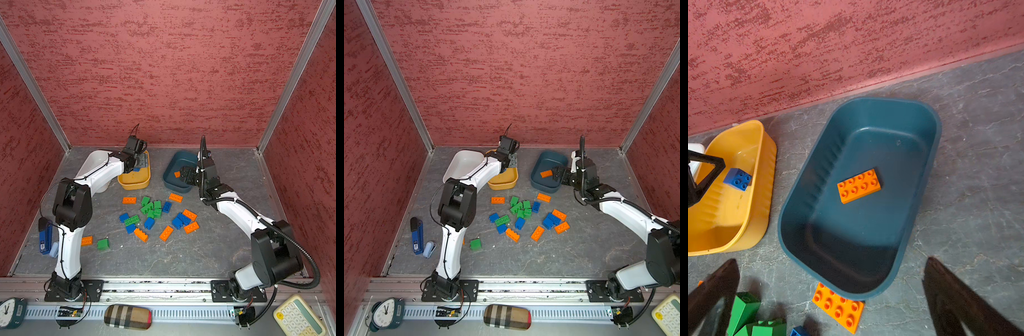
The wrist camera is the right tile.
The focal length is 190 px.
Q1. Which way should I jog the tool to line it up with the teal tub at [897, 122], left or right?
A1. Right!

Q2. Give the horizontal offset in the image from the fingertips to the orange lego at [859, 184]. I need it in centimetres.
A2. My estimate is 5.2cm right.

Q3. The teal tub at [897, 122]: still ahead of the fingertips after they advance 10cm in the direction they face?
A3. yes

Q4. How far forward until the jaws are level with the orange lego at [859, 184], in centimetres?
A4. Something like 18.5cm.

